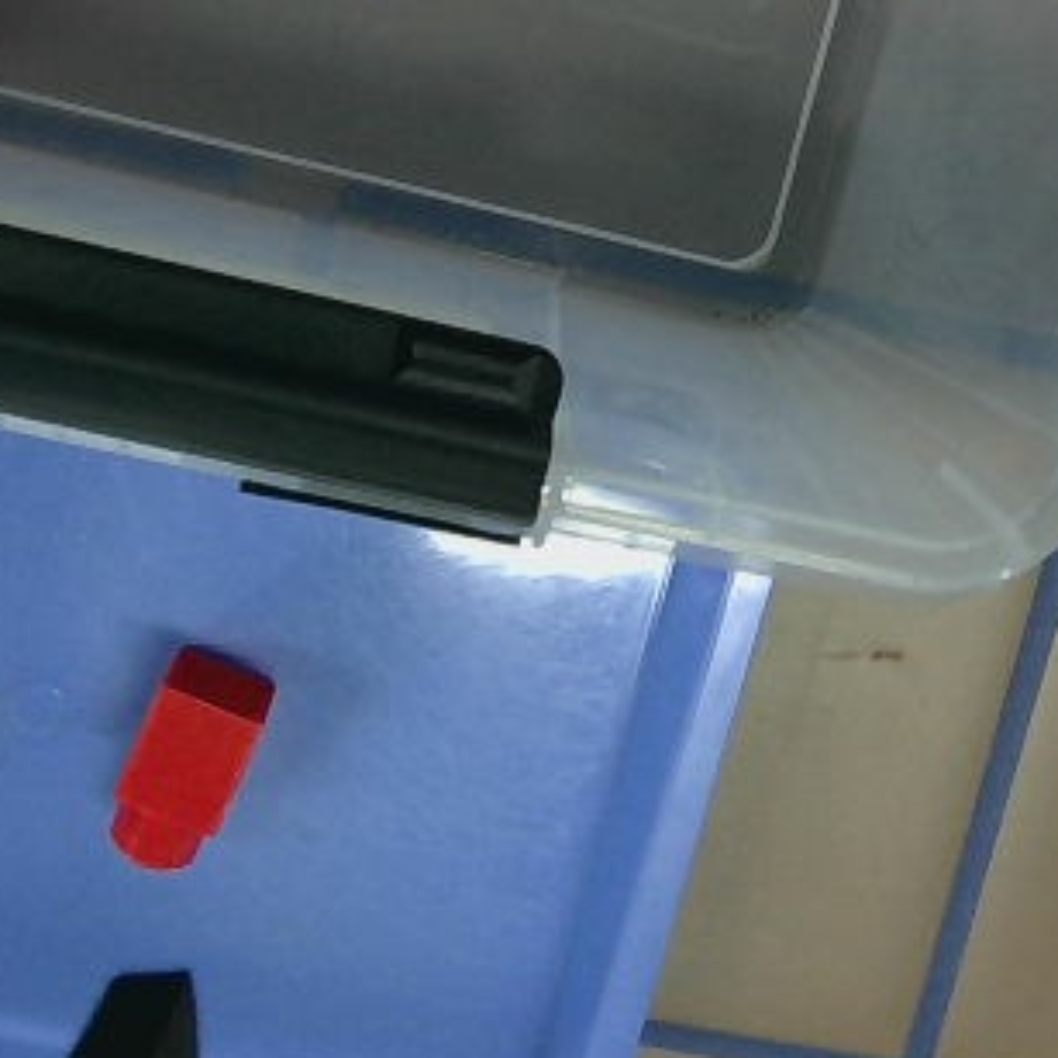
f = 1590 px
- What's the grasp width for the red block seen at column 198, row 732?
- Approximately 3 centimeters.
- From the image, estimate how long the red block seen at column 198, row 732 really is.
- It's about 6 centimeters long.
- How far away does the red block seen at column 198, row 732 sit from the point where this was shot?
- 45 centimeters, roughly.
